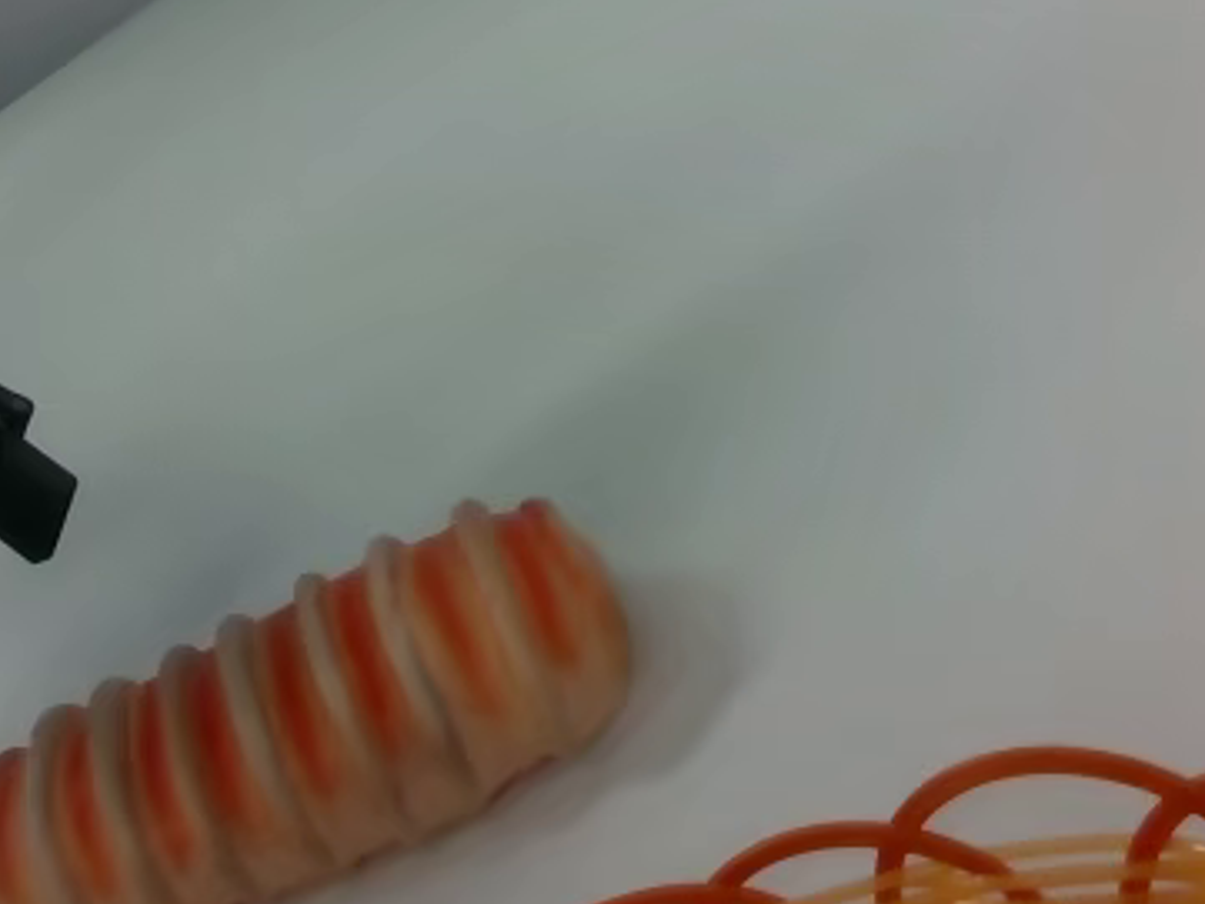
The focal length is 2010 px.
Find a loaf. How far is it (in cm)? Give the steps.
Location: (302, 725)
Edges: (231, 623), (354, 867)
Size in the image = √((354 − 231)² + (867 − 623)²) = 273 px
True size ≈ 5.9 cm
Depth = focal length × true size / size in the image = 2010 × 5.9 / 273 = 43.4 cm
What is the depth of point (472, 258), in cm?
59.3
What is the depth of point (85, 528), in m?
0.58
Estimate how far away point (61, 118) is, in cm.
87.6
